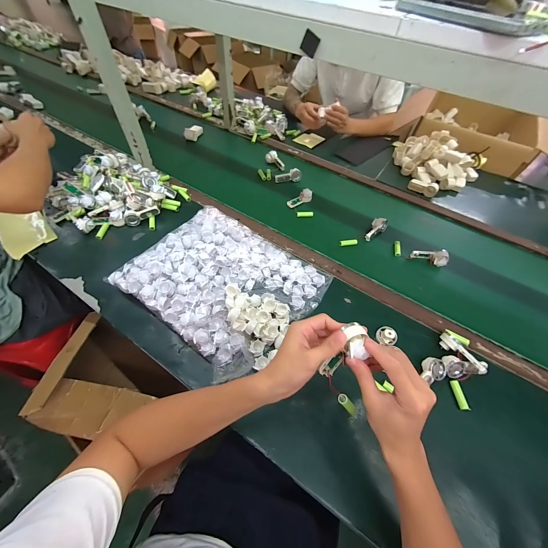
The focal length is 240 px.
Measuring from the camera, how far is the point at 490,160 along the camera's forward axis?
960 millimetres

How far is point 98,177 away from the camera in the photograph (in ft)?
2.35

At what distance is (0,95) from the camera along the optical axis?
1.15 m

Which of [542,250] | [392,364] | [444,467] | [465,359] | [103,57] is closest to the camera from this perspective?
[392,364]

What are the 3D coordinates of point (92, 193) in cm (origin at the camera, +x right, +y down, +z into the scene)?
(-53.6, -23.9, 70.6)

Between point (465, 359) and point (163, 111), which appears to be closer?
point (465, 359)

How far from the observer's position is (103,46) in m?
0.58

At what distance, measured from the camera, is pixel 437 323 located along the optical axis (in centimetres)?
55.8

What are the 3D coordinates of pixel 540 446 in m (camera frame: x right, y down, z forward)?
(0.479, 0.310, 0.429)

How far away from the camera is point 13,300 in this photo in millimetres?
647

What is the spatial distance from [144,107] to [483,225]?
146.6 cm

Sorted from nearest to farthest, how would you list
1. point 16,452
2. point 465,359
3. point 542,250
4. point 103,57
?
point 465,359, point 103,57, point 542,250, point 16,452

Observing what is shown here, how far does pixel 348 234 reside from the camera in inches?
28.15

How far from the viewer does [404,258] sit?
67.5cm

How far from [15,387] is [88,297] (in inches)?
39.53

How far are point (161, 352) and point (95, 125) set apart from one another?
4.097ft

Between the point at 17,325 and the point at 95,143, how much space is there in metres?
0.70

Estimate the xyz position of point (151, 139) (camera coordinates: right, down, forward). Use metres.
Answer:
(-0.512, -0.562, 1.000)

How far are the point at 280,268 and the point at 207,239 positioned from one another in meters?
0.19

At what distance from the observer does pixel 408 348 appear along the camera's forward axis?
21.13 inches

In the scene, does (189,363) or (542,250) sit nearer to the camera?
(189,363)

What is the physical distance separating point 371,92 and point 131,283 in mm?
1176
